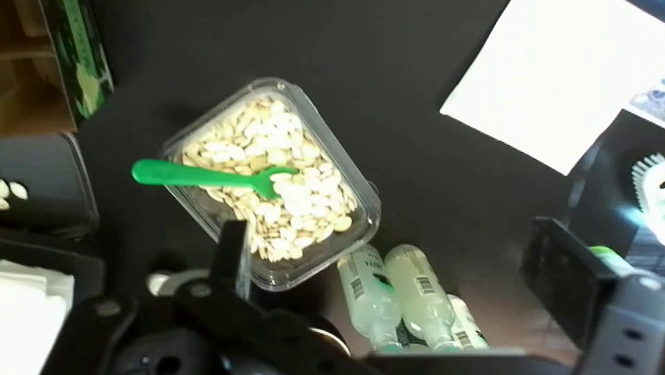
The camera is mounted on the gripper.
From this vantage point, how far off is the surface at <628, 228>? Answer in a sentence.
The distance from the camera to the surface at <628, 228> is 60.7 cm.
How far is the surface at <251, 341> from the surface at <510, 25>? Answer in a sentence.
The surface at <510, 25> lies at a distance from the surface at <251, 341> of about 46.5 cm.
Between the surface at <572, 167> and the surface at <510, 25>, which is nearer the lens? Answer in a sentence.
Of the surface at <510, 25> and the surface at <572, 167>, the lower depth value goes to the surface at <510, 25>.
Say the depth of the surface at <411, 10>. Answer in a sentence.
From the lens, the surface at <411, 10> is about 46.3 cm away.
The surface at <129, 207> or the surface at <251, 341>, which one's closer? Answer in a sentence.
Of the surface at <251, 341> and the surface at <129, 207>, the shallower in depth is the surface at <251, 341>.
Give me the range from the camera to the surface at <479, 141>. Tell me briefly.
The surface at <479, 141> is at a depth of 53.2 cm.
